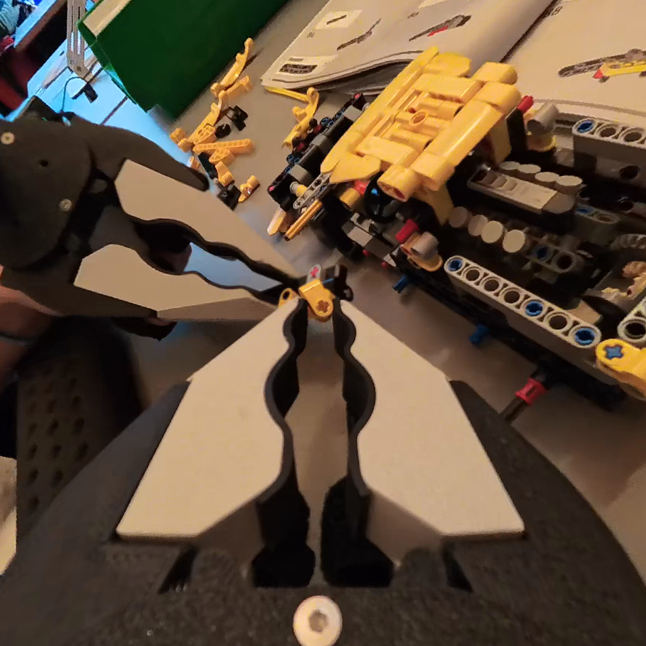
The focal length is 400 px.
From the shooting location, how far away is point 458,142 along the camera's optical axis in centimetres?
13.8

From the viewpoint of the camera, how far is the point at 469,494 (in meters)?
0.068

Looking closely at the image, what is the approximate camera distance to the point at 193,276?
19.0 centimetres

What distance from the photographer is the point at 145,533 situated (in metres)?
0.062

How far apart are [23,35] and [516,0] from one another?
3.111 metres

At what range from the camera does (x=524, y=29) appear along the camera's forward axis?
23.6 centimetres

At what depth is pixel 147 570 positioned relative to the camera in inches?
2.24

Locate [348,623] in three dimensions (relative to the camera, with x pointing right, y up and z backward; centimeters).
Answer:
(0.3, -3.7, -4.8)

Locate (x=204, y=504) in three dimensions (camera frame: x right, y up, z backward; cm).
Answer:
(-2.0, -3.1, -6.6)

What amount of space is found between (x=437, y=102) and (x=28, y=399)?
13.45 inches

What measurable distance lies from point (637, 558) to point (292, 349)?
116 millimetres

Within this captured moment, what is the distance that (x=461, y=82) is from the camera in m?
0.151

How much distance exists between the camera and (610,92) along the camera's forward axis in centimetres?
18.9

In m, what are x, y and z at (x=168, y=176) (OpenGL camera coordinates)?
(-0.074, 0.069, -0.199)

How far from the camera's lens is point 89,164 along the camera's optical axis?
0.193 metres
